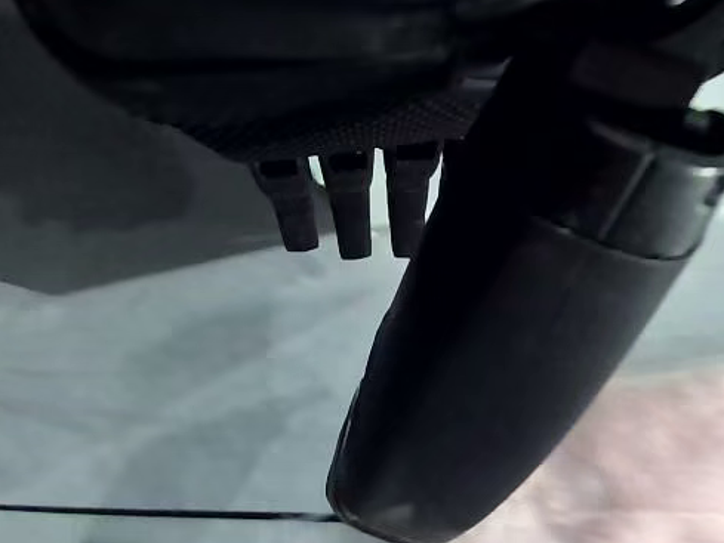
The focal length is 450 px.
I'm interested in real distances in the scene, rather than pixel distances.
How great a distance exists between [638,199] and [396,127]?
0.04 m

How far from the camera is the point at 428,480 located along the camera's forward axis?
0.199ft

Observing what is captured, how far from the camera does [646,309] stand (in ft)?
0.16

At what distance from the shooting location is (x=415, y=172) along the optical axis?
0.432ft

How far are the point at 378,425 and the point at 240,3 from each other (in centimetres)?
5.1

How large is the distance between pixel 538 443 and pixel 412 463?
17 mm

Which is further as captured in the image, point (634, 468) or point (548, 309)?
point (634, 468)

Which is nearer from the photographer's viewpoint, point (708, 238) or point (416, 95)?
point (416, 95)

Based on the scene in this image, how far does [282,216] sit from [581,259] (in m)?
0.12

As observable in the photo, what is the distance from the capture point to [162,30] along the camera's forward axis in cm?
4.9

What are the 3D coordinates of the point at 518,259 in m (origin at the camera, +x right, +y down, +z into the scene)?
(0.016, -0.001, 0.046)

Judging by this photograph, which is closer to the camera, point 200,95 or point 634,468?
point 200,95

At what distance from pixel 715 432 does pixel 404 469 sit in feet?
0.92

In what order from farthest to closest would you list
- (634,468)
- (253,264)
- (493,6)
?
1. (253,264)
2. (634,468)
3. (493,6)

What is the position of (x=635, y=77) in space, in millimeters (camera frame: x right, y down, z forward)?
(26, -18, 43)

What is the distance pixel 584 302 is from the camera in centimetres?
4.7

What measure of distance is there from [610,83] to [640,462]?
28.4cm

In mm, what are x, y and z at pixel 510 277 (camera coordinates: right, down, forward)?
(16, 1, 47)

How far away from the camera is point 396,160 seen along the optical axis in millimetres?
129

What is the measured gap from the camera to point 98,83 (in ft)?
0.18

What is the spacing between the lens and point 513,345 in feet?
0.16

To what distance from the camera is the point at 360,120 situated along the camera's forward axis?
0.07 meters

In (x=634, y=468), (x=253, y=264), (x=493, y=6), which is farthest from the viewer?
(x=253, y=264)
